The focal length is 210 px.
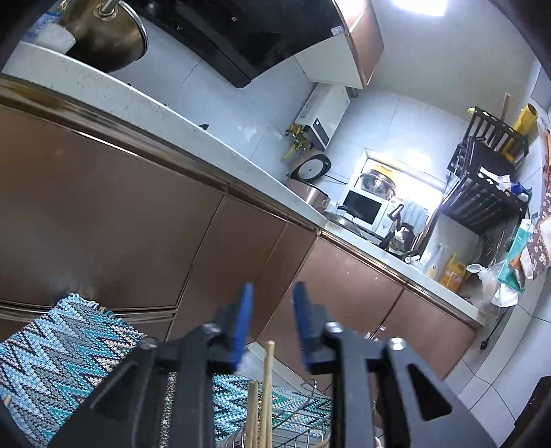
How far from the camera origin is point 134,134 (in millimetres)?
227

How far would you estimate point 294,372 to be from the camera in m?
0.873

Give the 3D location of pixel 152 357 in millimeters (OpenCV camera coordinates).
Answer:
(-46, 48, 61)

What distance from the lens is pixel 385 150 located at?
4.484 feet

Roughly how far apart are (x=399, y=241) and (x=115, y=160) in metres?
1.399

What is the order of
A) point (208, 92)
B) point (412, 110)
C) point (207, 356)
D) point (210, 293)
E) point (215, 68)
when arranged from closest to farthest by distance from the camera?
1. point (207, 356)
2. point (210, 293)
3. point (215, 68)
4. point (208, 92)
5. point (412, 110)

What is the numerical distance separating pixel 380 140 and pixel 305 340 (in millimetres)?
1724

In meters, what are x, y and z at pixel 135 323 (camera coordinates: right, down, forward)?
(-0.304, 0.202, 0.366)

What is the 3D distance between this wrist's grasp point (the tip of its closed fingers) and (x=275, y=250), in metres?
0.571

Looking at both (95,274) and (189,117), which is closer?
(95,274)

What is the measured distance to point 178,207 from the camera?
351 millimetres

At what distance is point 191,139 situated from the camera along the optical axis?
298 mm

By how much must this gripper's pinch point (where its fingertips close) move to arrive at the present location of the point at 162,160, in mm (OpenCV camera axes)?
(-171, -146, 153)

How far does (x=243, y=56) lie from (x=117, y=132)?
781mm

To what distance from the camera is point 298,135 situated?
1308mm

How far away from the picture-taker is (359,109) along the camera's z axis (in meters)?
1.487

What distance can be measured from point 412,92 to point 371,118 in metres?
0.498

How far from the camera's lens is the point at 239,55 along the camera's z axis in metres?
0.664

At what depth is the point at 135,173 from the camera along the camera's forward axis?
0.847 ft

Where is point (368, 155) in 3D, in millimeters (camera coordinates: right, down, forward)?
(737, -587, 1427)

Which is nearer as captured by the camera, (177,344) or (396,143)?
(177,344)

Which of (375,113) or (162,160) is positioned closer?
(162,160)

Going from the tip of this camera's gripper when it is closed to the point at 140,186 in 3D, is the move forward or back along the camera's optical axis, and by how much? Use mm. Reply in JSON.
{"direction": "forward", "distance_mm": 145}

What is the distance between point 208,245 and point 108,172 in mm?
273

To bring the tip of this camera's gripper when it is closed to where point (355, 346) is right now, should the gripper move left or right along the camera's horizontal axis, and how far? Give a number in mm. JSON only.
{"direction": "right", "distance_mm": 33}

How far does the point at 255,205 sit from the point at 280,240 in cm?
21.1

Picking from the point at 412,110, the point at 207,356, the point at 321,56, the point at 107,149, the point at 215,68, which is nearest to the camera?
the point at 207,356
